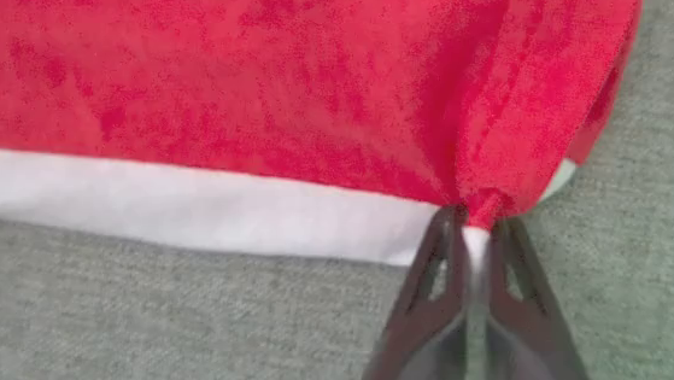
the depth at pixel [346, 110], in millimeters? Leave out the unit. 96
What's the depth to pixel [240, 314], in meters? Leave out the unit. 0.105
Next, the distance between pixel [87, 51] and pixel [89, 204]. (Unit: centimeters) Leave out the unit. 2.5
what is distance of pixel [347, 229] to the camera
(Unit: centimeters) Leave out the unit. 10.1
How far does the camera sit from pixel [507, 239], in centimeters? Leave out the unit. 8.7
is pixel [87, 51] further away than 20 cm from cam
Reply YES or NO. NO.
